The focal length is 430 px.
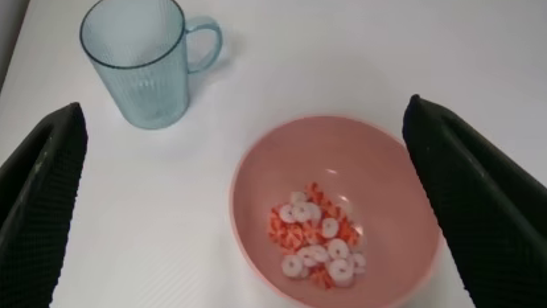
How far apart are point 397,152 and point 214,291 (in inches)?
7.08

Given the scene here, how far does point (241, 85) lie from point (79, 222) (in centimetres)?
20.5

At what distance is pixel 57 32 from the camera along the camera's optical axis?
17.66 inches

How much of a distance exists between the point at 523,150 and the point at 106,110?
0.401 metres

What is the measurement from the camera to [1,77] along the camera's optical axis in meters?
0.435

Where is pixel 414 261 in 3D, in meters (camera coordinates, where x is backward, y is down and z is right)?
(-0.318, 0.074, 0.096)

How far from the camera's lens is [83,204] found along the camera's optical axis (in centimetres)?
36.7

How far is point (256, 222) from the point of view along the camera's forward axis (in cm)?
35.2

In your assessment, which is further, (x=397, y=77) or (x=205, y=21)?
(x=397, y=77)

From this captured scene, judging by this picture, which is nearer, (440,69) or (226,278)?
(226,278)

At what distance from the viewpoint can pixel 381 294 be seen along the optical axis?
1.015 feet

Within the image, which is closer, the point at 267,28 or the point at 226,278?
the point at 226,278

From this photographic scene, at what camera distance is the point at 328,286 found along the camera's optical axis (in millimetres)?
344

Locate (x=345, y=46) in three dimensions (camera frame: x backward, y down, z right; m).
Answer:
(-0.470, -0.116, 0.076)

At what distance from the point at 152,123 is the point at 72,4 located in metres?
0.207

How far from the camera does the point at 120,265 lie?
348 mm

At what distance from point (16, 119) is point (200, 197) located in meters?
0.207

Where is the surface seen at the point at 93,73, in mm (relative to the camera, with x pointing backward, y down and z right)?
(-428, -86, -191)

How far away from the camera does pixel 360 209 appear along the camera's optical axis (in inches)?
14.69

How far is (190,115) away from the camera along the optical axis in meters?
0.417

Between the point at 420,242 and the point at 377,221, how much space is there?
48 mm
